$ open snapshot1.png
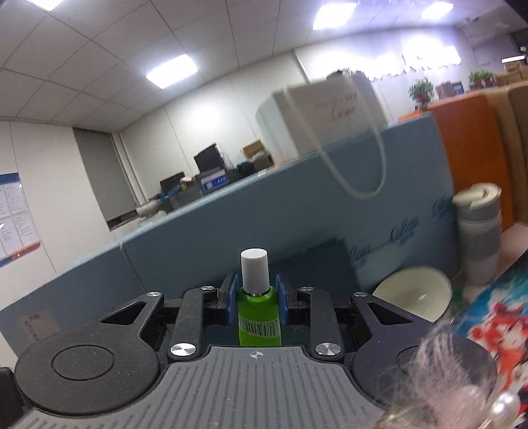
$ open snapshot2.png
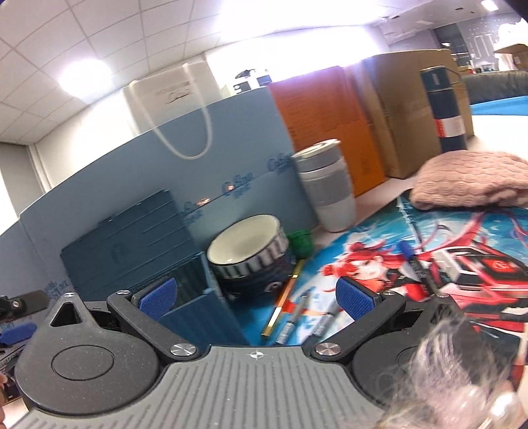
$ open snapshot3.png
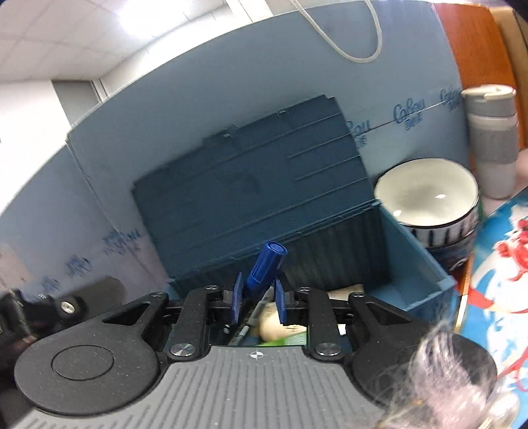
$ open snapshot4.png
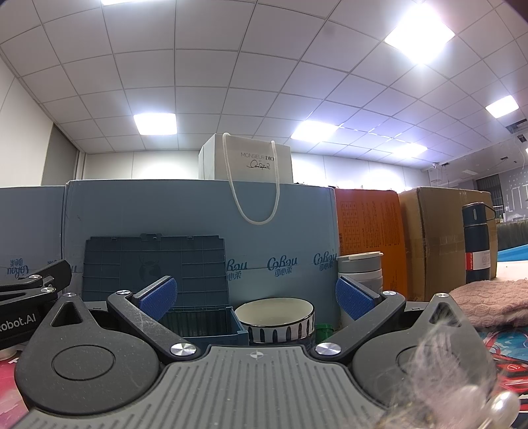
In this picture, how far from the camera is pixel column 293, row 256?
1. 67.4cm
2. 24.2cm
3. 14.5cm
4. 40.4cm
4
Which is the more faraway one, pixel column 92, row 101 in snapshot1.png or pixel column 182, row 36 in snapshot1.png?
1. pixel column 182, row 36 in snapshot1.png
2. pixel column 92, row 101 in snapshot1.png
2
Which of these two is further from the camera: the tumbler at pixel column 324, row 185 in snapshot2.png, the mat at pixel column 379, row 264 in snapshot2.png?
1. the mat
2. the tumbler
2
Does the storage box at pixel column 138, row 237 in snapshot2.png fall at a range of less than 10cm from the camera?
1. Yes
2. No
2
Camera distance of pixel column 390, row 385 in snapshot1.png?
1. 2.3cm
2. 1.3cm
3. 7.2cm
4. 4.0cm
4
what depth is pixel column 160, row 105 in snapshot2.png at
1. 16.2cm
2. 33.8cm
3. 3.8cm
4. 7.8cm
2
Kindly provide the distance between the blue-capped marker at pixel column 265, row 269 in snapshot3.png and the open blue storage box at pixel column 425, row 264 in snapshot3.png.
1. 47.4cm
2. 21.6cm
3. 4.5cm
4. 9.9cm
4
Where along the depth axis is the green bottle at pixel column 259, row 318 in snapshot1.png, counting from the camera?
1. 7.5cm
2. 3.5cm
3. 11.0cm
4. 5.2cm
3
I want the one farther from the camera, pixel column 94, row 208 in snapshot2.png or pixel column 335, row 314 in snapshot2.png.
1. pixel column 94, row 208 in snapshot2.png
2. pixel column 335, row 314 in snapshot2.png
1
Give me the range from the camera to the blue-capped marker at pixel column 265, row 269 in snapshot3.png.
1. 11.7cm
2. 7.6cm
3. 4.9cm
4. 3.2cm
1
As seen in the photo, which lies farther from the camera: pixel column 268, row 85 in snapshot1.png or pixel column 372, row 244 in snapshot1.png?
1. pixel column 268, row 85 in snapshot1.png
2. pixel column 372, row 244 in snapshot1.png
1
